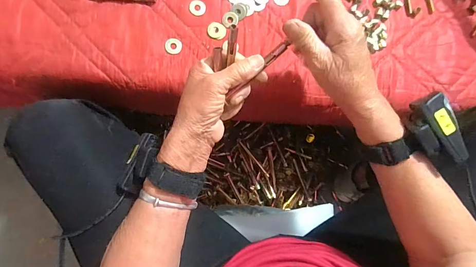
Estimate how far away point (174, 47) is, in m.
0.39
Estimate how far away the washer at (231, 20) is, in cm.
40.2
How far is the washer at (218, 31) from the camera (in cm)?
39.9
